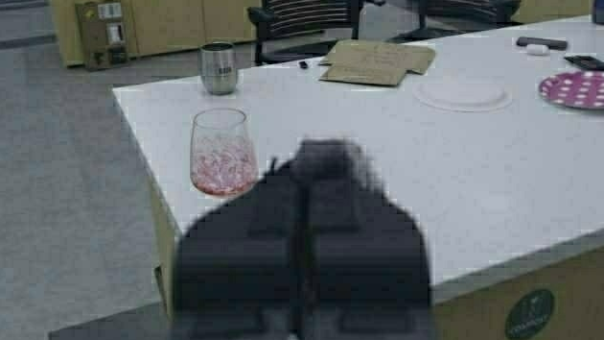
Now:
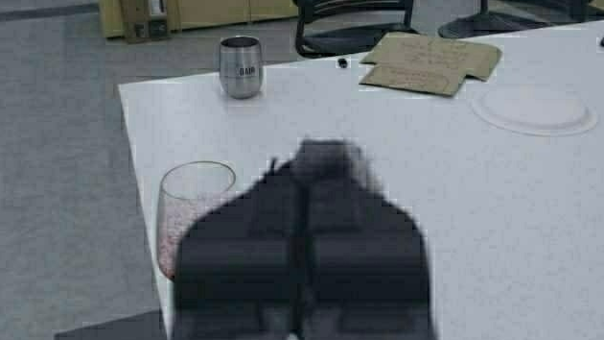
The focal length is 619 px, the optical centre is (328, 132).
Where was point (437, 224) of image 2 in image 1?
[389, 174]
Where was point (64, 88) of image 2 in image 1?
[30, 116]
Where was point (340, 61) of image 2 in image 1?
[301, 64]
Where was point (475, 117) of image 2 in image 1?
[415, 101]
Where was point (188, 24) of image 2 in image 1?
[146, 51]
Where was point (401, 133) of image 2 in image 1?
[356, 115]
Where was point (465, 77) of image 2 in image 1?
[406, 72]
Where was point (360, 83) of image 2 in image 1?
[320, 79]
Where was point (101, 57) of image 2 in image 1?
[63, 85]
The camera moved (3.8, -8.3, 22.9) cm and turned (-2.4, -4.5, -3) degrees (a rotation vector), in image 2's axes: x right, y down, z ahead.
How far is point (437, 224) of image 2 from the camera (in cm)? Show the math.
Same point in image 1: (389, 174)
Lens distortion: small
Without the rotation = (389, 174) rotated by (2.4, 4.5, 3) degrees = (437, 153)
Shift in y = 153 − 224 = -71 px
Pixels from centre = 153 − 132 = 21 px
Depth = (focal length × move down − pixels from centre × move ahead) / shift = (619 × (-8.3) − 21 × 22.9) / (-71) = (-5137.7 − 480.9) / (-71) = -5618.6 / (-71) = 79.1 cm
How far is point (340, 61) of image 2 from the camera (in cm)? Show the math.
Same point in image 1: (301, 64)
Lens distortion: small
Without the rotation = (301, 64) rotated by (2.4, 4.5, 3) degrees = (354, 38)
Shift in y = 38 − 61 = -23 px
Pixels from centre = 38 − 132 = -94 px
Depth = (focal length × move down − pixels from centre × move ahead) / shift = (619 × (-8.3) − (-94) × 22.9) / (-23) = (-5137.7 − (-2152.6)) / (-23) = -2985.1 / (-23) = 129.8 cm
